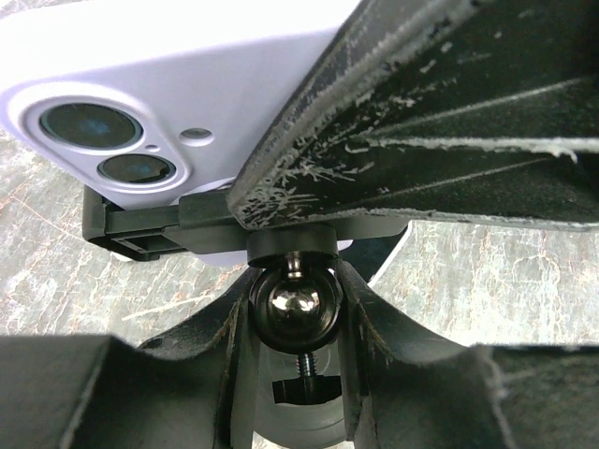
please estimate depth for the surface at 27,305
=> I'd estimate 10.9 inches.
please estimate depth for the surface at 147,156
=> I'd estimate 3.2 inches.
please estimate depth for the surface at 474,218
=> I'd estimate 2.9 inches.
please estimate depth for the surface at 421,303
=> I'd estimate 10.8 inches.
